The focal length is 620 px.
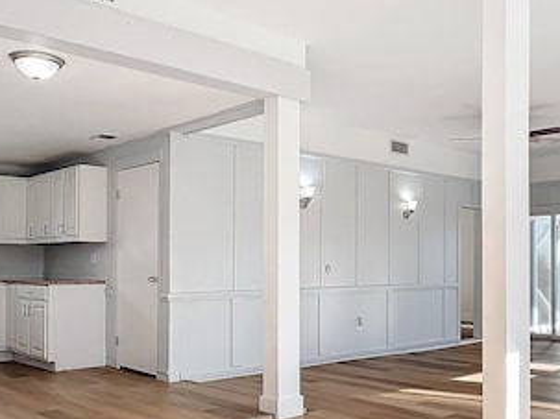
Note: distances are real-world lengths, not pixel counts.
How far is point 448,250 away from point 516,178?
5.84 m

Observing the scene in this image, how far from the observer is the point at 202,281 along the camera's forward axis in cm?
650

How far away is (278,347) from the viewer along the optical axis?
184 inches

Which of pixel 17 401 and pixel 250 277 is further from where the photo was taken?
pixel 250 277

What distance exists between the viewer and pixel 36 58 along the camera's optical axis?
167 inches

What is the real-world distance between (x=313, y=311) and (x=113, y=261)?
241cm

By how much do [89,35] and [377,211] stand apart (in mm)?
5199

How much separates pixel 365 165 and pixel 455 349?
2.95m

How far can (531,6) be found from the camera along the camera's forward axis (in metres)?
4.06

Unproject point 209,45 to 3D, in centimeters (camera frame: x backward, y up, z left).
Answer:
(-414, 104, 44)

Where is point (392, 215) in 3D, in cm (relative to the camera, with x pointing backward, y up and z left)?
(-827, -9, -152)

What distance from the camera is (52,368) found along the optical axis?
23.3 ft

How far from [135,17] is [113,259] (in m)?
4.17

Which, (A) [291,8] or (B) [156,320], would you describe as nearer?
(A) [291,8]

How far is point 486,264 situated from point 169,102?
3389 mm

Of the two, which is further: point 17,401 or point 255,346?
point 255,346

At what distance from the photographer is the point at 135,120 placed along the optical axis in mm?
6389

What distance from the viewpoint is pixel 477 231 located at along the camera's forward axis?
10.8 metres

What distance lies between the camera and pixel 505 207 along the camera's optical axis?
128 inches

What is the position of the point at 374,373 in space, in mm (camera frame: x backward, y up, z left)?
(-6595, -1801, -1033)

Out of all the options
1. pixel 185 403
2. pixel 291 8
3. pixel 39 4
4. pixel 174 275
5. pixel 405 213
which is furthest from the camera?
pixel 405 213

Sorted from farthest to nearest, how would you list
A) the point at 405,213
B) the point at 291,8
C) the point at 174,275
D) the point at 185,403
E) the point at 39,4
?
the point at 405,213, the point at 174,275, the point at 185,403, the point at 291,8, the point at 39,4

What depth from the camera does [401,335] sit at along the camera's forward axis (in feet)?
27.1
